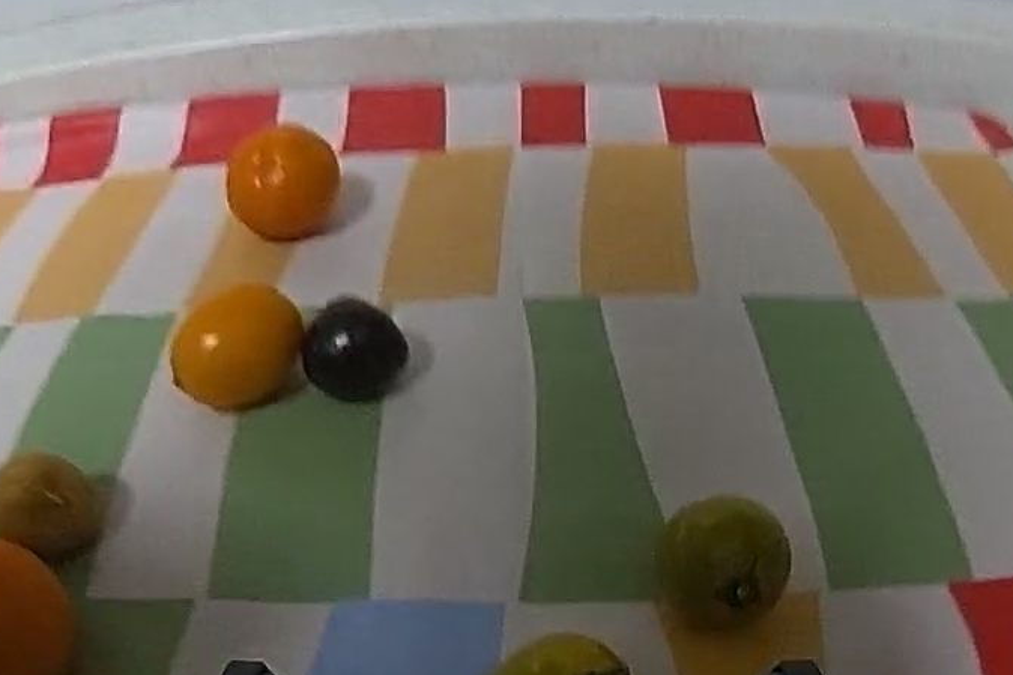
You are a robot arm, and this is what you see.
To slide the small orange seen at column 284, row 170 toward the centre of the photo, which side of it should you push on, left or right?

Left

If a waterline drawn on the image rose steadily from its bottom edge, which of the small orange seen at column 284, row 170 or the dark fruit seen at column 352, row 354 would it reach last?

The small orange

